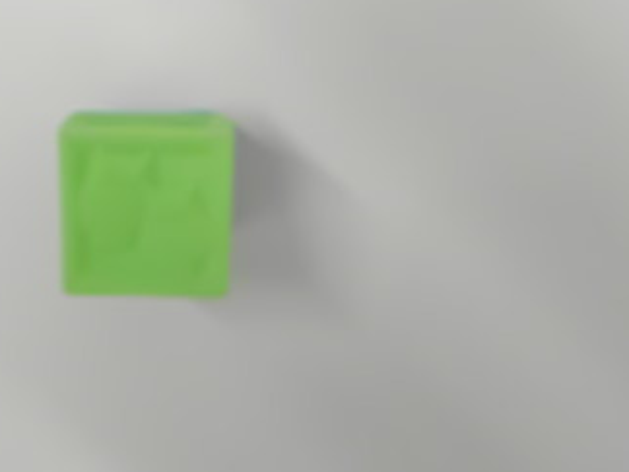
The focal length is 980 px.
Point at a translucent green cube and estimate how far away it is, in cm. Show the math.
Position in the image: (146, 177)
Edge pixels: (63, 204), (231, 204)
Size in pixels = 231 - 63 = 168 px
Actual size ≈ 5.3 cm
Distance = focal length × actual size / size in pixels = 980 × 5.3 / 168 = 30.9 cm
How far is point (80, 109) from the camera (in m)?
0.403
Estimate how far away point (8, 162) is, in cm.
40.8
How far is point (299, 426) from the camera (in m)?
0.441
